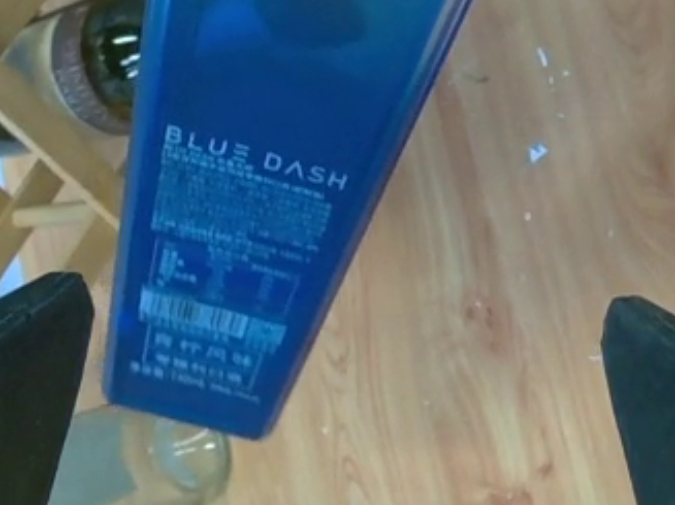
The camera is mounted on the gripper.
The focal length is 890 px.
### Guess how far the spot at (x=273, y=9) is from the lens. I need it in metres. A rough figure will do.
The depth is 0.17 metres.

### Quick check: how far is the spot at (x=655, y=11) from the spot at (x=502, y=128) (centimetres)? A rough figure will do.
That's roughly 9 centimetres.

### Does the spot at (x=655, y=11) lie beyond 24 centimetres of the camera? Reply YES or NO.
YES

